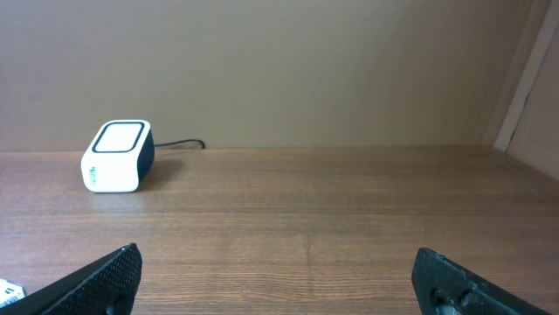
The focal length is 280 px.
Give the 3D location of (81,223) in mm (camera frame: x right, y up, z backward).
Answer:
(-276, -95, -398)

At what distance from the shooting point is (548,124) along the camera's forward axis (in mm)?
538

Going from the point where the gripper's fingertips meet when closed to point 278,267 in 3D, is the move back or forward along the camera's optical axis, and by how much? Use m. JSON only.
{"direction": "forward", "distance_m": 0.233}

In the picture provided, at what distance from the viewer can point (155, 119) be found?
23.54 inches

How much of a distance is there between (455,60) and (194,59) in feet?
1.71

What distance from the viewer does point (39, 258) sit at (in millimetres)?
339

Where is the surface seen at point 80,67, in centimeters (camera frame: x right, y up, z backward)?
(-38.1, 17.2, -54.5)

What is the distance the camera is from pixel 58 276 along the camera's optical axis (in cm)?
31.5

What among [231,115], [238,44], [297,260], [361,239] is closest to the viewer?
[297,260]

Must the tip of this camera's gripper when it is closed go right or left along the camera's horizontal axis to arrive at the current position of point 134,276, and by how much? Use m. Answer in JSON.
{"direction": "left", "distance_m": 0.046}

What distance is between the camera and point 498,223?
1.313ft

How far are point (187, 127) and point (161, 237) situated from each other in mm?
294

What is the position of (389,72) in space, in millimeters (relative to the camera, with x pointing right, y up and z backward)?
(230, 171, -574)

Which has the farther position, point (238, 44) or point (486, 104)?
point (486, 104)

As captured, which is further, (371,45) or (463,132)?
(463,132)

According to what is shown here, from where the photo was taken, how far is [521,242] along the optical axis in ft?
1.20

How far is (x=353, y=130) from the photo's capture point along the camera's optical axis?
0.63m

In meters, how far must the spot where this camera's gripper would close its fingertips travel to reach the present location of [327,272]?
0.25

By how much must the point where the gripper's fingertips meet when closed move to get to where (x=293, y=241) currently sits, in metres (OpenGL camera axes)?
(0.021, -0.075, -0.272)

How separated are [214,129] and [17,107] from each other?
15.63 inches

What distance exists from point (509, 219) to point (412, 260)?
0.19 m

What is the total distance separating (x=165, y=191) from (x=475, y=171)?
1.866 ft

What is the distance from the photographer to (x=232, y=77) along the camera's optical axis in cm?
56.7

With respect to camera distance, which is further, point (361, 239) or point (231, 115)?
point (231, 115)

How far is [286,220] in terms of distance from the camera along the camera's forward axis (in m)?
0.41

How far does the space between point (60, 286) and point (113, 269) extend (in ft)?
0.05

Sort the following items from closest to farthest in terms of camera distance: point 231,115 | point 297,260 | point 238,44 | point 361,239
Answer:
point 297,260
point 361,239
point 238,44
point 231,115
